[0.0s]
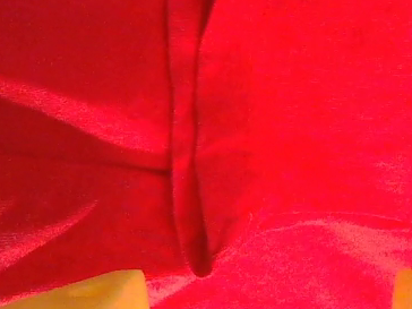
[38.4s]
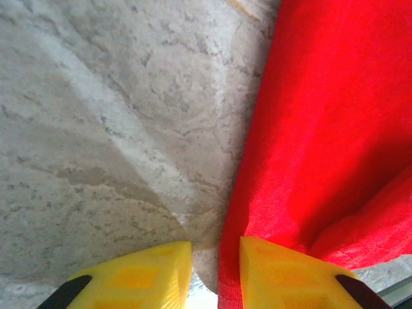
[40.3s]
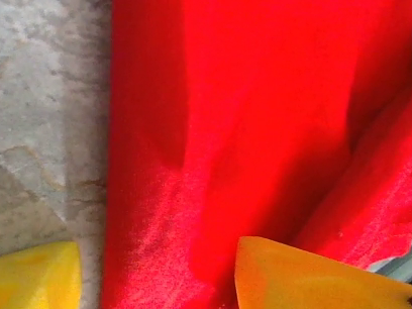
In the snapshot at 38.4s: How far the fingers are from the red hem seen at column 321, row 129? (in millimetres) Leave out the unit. 59
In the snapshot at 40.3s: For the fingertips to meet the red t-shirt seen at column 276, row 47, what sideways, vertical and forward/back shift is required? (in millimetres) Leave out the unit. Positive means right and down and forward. (31, -42, 32)
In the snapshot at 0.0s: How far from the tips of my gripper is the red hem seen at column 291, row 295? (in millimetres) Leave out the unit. 103
